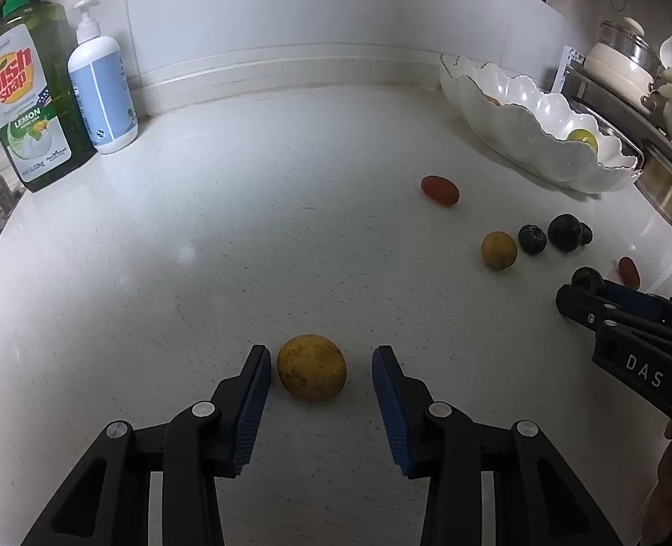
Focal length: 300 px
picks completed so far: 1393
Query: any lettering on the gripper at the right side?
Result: Yes, the letters "DAS" are visible on it in a light colour.
Query: Which is closer to the camera if you compare point <159, 408> and point <139, 178>?
Result: point <159, 408>
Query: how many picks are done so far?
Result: 1393 picks have been completed so far.
Query: What distance separates the white pump bottle @ <101, 90> from the camera in millimeters? Digits only.
Result: 186
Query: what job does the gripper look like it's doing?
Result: Picking up small fruit-like items
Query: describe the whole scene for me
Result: A black two-finger gripper is over a white countertop, with a round yellowish-brown item between its fingers and more small round and oval items to the right. A second black gripper reaches in from the right edge. Soap-style bottles stand at the back left, and a white scalloped dish and some cookware are at the back right.
